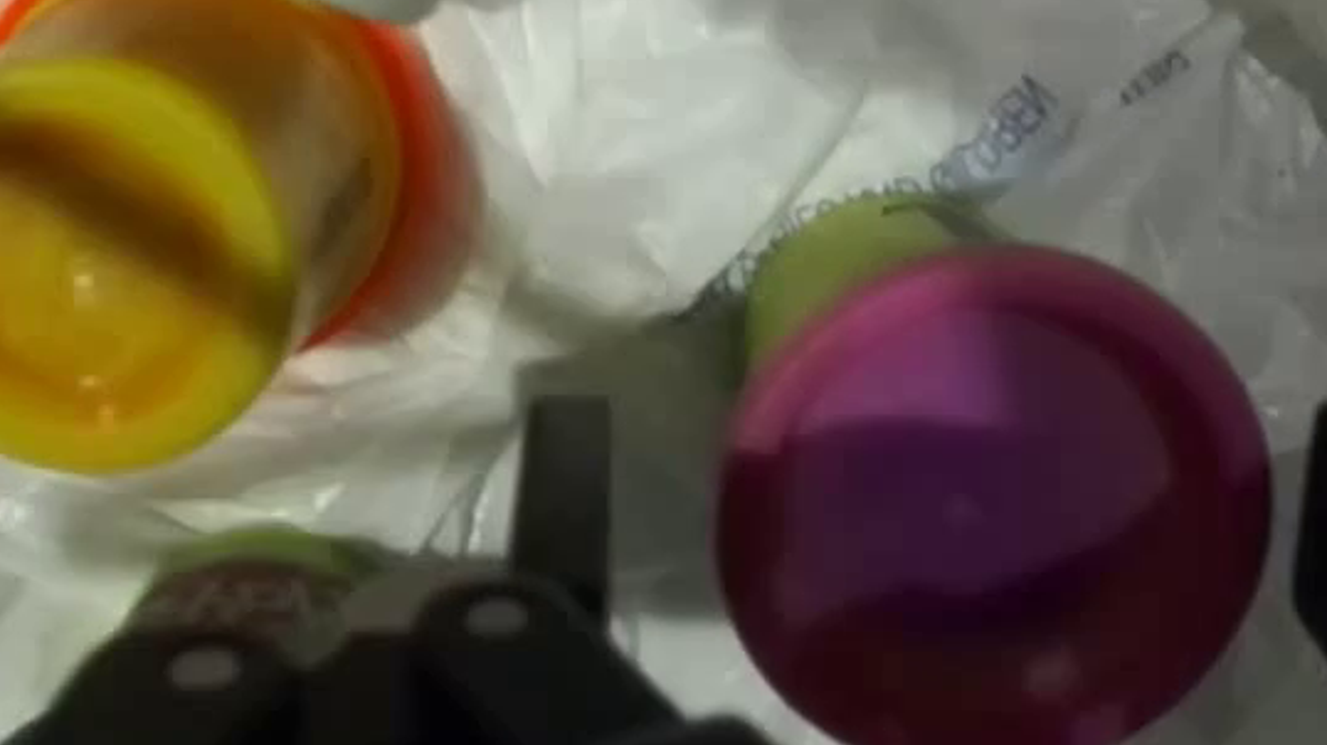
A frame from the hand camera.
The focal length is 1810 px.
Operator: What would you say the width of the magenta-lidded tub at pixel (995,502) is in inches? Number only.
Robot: 2.0
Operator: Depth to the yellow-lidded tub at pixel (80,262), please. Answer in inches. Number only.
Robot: 6.1
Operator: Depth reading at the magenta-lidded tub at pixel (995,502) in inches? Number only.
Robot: 6.6
